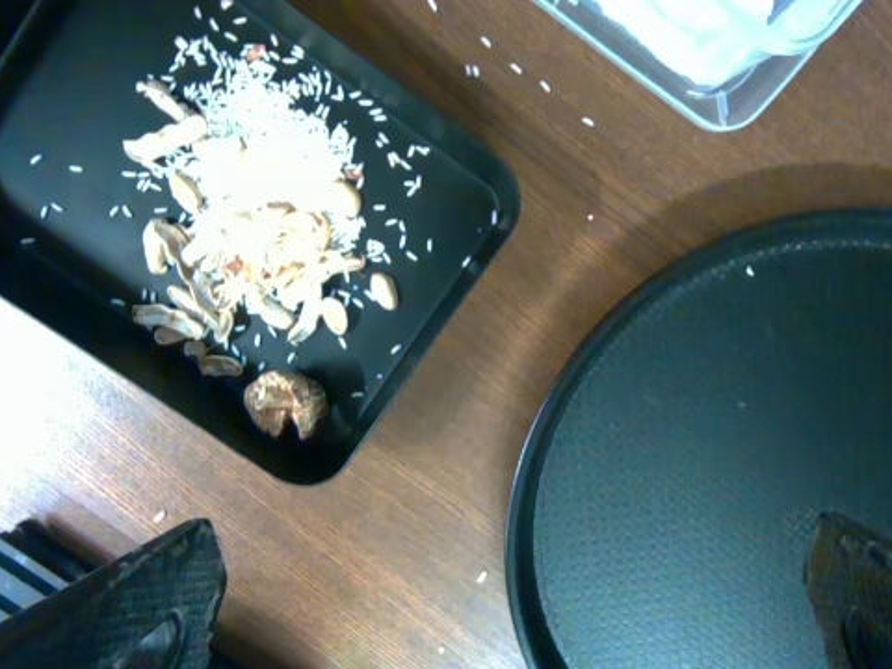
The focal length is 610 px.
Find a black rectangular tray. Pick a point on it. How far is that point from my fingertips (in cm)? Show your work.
Where the fingertips would meet: pixel (513, 551), depth ≈ 9.5 cm
Black rectangular tray: pixel (58, 108), depth ≈ 30.5 cm
Forward = object depth − fingertip depth = 30.5 − 9.5 = 21.0 cm
Right of the fingertips ≈ -23.5 cm
Down from the fingertips ≈ -15.1 cm
Distance = √(forward² + right² + down²) = √(21.0² + (-23.5)² + (-15.1)²) = 34.9 cm
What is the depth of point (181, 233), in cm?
31.2
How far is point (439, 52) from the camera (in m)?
0.310
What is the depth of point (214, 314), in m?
0.316
